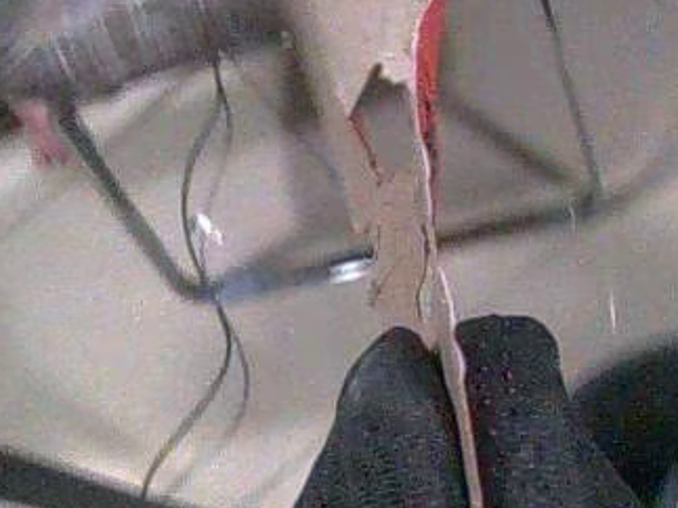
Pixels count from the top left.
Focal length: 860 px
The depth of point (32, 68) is 61.6 cm.
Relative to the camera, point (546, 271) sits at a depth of 82.6 cm.
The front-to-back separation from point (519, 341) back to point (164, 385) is 83.8 cm.
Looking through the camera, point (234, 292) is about 93.4 cm away.
